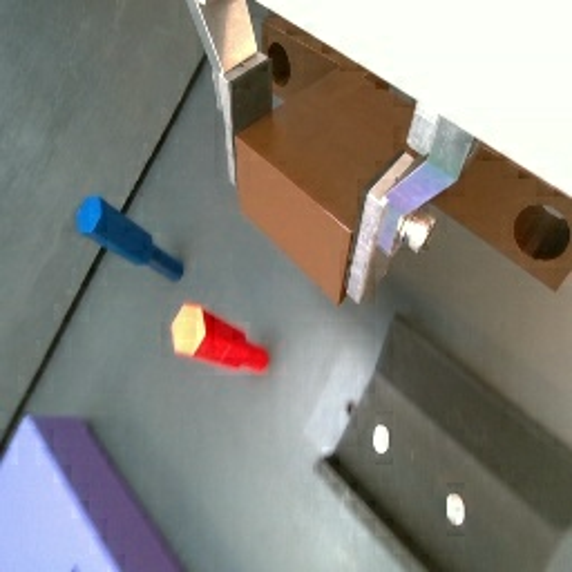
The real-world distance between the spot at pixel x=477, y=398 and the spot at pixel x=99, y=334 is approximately 32.5 cm.
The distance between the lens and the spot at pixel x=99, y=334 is 34.4 cm.
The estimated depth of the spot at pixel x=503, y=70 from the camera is 6.1 cm.
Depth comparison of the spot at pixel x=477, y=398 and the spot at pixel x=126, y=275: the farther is the spot at pixel x=126, y=275.
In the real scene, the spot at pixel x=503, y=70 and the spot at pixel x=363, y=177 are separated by 7.8 cm, point to point.
